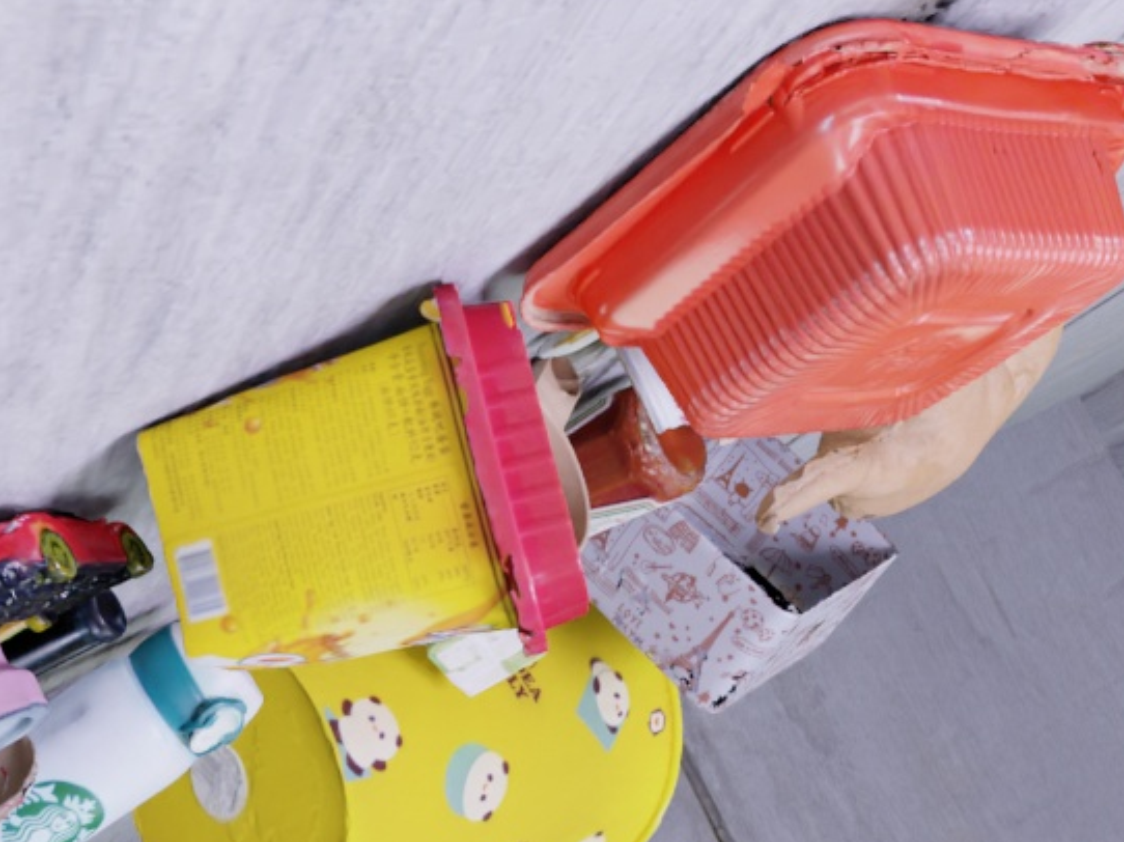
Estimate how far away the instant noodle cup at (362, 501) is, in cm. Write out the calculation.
Endpoints: (148, 492), (582, 492)
True span ≈ 14.0 cm
Span in the image = 582 - 148 = 434 px
Focal length ≈ 1900 px
Depth = focal length * true span / span in the image = 1900 * 14.0 / 434 = 61.3 cm
